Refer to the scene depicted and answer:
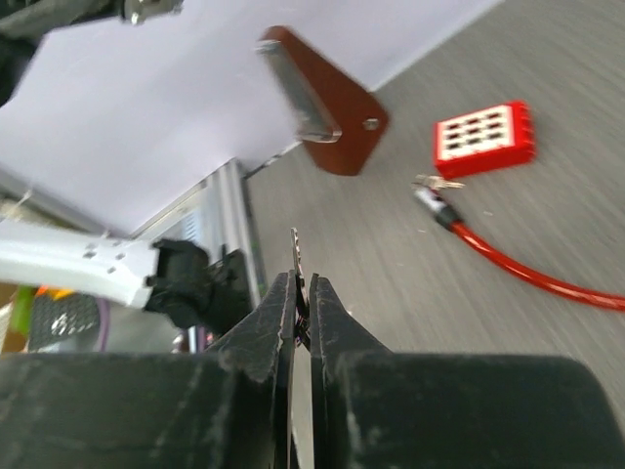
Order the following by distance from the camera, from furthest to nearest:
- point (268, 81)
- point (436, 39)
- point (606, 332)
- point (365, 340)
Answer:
point (268, 81)
point (436, 39)
point (606, 332)
point (365, 340)

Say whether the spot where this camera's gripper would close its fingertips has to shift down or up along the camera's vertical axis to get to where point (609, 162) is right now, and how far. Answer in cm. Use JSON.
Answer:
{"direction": "up", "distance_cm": 8.6}

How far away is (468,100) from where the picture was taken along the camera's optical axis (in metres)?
0.535

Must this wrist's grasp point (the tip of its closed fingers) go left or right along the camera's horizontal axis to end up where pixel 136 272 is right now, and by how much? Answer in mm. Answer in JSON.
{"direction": "left", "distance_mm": 184}

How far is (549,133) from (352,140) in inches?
8.99

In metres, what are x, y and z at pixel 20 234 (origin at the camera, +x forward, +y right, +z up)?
(0.411, -0.287, 0.000)

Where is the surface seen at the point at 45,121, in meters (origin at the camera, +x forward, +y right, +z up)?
(0.647, -0.412, 0.174)

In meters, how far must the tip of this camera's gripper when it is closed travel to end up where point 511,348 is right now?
0.300

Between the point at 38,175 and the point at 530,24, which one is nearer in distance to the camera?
the point at 530,24

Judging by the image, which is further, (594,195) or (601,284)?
(594,195)

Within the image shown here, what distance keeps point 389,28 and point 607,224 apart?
17.56 inches

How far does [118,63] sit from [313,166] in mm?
320

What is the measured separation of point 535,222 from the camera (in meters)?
0.415

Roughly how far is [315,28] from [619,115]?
1.371 feet

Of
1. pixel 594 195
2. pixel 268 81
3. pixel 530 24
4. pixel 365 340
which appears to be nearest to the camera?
pixel 365 340

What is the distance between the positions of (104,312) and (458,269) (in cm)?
62.7

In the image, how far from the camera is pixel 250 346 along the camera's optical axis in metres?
0.084

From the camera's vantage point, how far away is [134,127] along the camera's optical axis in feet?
2.255

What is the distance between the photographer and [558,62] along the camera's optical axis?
0.488 metres

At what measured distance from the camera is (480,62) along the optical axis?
554mm

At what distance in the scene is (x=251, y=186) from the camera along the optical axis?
2.328 ft

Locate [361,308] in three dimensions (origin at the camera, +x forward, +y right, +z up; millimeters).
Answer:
(478, 56, -83)

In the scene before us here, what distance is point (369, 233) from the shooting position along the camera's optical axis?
52.2 centimetres

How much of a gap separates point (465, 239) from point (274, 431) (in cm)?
41.7

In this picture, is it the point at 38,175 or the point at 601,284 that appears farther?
the point at 38,175

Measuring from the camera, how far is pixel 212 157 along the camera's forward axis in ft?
2.509

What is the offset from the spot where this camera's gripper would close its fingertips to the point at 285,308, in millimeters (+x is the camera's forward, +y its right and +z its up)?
(-42, -4, -1)
